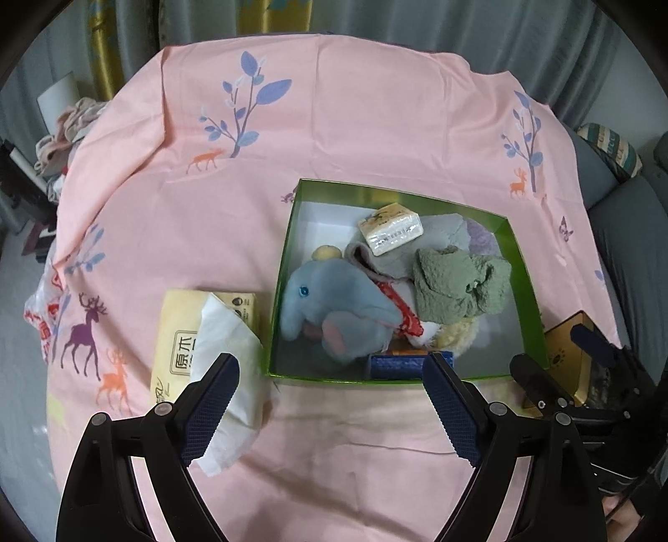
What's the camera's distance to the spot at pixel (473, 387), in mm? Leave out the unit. 80
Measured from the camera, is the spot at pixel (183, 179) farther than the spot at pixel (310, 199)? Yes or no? yes
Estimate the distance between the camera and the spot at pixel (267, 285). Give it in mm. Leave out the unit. 268
